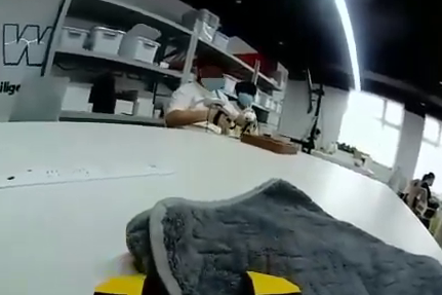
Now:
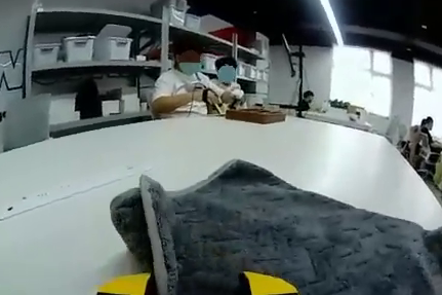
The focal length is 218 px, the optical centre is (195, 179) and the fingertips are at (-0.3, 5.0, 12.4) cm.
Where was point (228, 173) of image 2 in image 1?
[271, 190]
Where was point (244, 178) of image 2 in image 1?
[285, 198]
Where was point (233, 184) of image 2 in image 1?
[275, 202]
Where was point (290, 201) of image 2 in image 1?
[329, 230]
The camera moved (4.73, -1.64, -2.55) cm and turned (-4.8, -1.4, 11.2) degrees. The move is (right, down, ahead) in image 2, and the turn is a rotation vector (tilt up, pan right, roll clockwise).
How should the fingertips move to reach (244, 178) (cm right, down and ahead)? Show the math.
Match in image 1: (285, 198)
Lens distortion: small
Corrected for the turn = (285, 198) rotated by (4.8, 1.4, -11.2) degrees = (291, 161)
Disparity in x = 291 - 244 = 47 px
Pixels from centre = 291 - 195 = 96 px
Depth = (focal length × move right - pixels from centre × move ahead) / disparity = (218 × 4.73 - 96 × (-2.55)) / 47 = (1031.14 - (-244.8)) / 47 = 1275.94 / 47 = 27.1 cm
Right of the camera = (x - centre x) × depth / focal length = (244 - 195) × 27.1 / 218 = 6.1 cm
Down from the camera = (y - centre y) × depth / focal length = (178 - 179) × 27.1 / 218 = -0.1 cm
From the fingertips = (right, down, depth) - fingertips = (6.1, -0.1, 27.1) - (-0.3, 5.0, 12.4) = (6.4, -5.1, 14.7) cm
Between the fingers? no
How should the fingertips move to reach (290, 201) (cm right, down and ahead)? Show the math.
Match in image 1: (329, 230)
Lens distortion: too large to triangulate
Estimated depth ≈ 23.3 cm
Right of the camera ≈ 10.9 cm
Down from the camera ≈ 2.5 cm
From the fingertips = (right, down, depth) - fingertips = (10.9, 2.5, 23.3) - (-0.3, 5.0, 12.4) = (11.2, -2.5, 10.9) cm
Between the fingers? no
